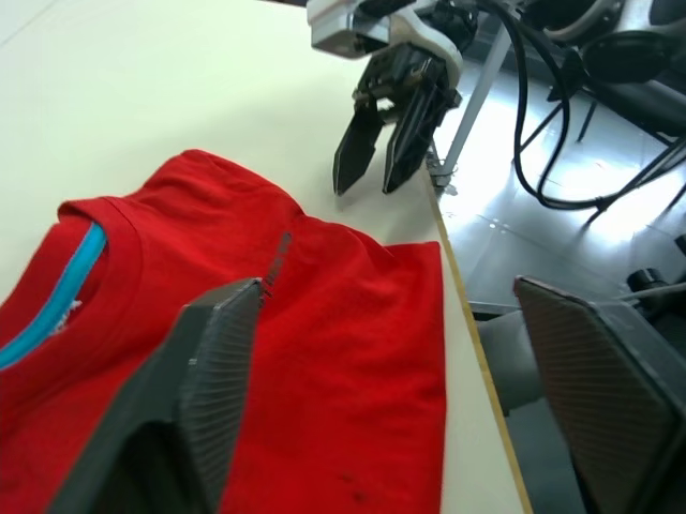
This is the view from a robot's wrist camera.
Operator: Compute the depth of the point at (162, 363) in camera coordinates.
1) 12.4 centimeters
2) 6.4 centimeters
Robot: 2) 6.4 centimeters
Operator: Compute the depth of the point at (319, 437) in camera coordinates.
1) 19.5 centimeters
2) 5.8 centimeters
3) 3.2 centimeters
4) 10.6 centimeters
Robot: 1) 19.5 centimeters
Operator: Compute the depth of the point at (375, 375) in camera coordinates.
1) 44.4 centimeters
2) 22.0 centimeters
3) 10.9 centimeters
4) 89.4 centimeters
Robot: 2) 22.0 centimeters
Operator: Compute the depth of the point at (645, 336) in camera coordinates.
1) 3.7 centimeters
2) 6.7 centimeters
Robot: 2) 6.7 centimeters
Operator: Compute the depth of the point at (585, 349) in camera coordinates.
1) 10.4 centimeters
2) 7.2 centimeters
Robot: 2) 7.2 centimeters
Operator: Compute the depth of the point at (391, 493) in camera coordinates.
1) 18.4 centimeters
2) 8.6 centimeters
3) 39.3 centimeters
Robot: 1) 18.4 centimeters
